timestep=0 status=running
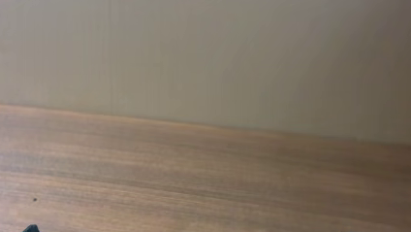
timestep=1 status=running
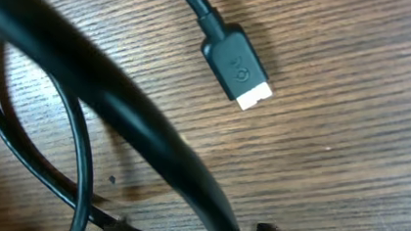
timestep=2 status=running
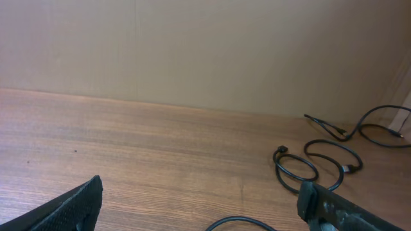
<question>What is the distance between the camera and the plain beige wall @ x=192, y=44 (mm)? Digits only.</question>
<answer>565</answer>
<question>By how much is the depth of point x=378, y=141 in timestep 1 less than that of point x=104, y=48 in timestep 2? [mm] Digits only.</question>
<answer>472</answer>
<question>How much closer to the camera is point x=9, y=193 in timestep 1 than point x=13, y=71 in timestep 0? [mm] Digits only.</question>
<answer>489</answer>
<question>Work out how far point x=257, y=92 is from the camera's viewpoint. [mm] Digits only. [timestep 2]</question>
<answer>614</answer>
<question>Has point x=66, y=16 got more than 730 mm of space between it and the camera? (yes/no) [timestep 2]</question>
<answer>No</answer>
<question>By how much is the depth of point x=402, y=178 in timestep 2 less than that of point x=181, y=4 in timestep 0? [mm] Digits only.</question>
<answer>147</answer>
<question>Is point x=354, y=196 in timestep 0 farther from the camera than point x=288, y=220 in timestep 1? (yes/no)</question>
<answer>Yes</answer>
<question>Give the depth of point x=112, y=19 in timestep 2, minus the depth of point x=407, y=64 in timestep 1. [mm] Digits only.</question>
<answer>443</answer>
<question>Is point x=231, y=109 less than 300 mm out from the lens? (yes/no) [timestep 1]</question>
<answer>Yes</answer>
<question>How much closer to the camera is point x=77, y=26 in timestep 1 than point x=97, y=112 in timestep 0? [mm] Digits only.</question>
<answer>534</answer>
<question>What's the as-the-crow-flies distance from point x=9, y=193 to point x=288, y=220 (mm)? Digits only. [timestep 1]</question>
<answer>125</answer>
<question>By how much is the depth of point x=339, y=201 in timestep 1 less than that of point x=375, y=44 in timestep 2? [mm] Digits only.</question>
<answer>419</answer>
